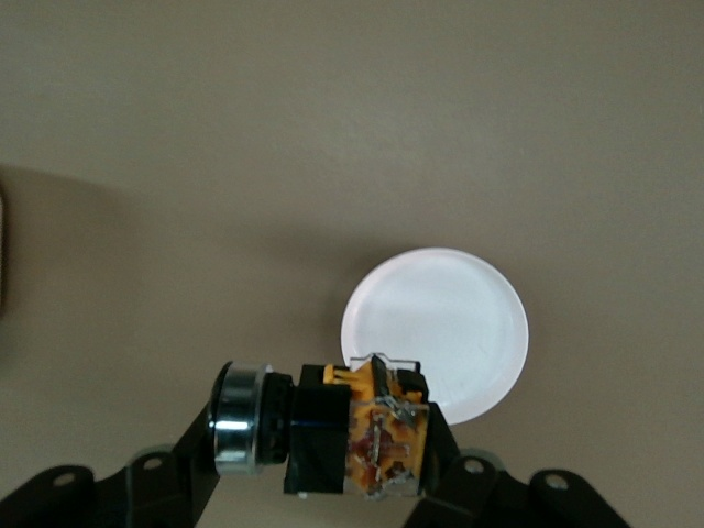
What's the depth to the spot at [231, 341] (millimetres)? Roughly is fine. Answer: 462 millimeters
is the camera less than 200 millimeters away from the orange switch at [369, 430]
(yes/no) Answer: Yes
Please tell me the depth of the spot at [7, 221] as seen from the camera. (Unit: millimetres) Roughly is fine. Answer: 462 millimeters
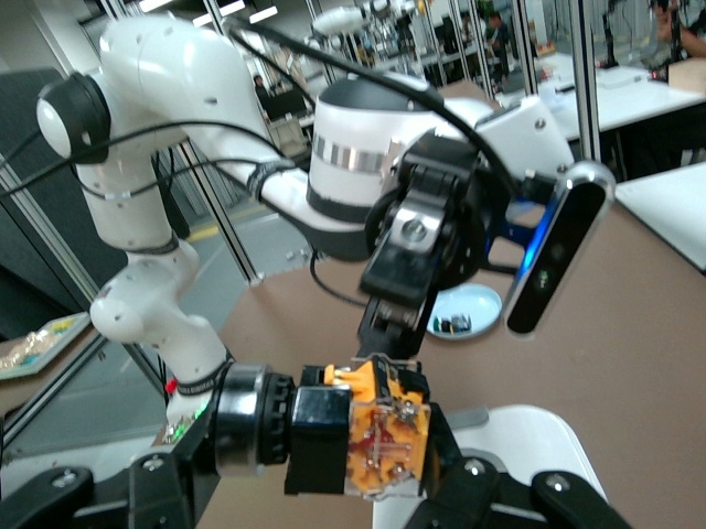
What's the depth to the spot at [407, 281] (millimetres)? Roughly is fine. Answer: 233 millimeters
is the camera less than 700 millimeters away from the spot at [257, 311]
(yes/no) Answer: No
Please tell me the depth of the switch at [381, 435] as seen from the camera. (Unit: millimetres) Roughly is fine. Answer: 129 millimeters
